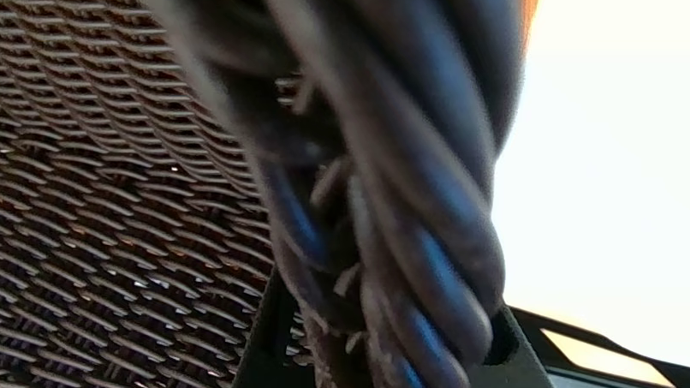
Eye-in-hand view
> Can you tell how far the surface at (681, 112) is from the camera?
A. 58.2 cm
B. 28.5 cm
B. 28.5 cm
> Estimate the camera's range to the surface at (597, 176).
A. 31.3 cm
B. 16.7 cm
A. 31.3 cm
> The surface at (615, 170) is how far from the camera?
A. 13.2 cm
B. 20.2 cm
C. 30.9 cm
C. 30.9 cm
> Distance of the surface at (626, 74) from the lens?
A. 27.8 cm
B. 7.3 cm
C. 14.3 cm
A. 27.8 cm
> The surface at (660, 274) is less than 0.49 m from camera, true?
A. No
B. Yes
B. Yes
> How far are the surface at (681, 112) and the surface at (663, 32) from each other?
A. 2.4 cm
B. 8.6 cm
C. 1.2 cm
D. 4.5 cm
D. 4.5 cm
